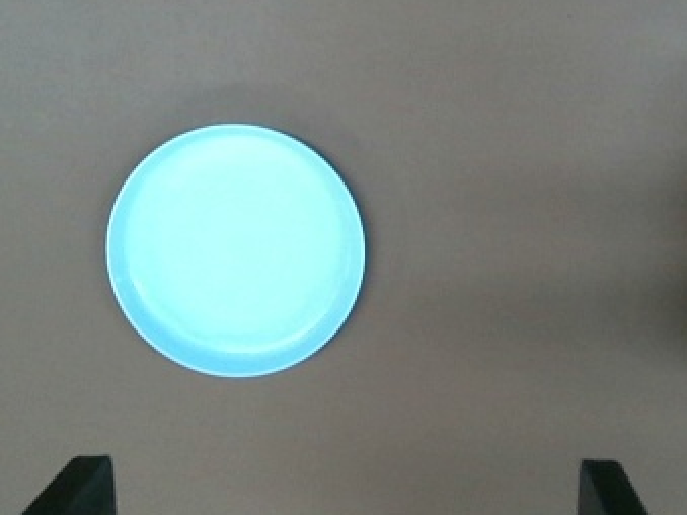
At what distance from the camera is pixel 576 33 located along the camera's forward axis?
55.5 cm

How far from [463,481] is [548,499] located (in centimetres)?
7.0

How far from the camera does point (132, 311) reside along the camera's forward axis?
1.933 ft

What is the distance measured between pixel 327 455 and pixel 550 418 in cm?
17.6

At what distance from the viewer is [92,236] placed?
23.36 inches

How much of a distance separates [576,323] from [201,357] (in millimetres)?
285

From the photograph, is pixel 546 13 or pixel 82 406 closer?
pixel 546 13

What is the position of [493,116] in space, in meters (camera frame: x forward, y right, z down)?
(0.569, 0.111, -0.104)

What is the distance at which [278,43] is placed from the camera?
56.2 cm

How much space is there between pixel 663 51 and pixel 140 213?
40.2 centimetres

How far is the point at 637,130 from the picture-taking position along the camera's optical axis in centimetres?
56.8

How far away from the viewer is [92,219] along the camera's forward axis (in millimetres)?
591

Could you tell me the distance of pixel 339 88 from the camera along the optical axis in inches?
22.35

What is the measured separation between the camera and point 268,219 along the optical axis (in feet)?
1.918

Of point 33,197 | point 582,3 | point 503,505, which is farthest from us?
point 503,505

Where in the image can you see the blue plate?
(236, 248)

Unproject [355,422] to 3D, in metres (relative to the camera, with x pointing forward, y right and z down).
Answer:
(0.618, 0.010, 0.127)
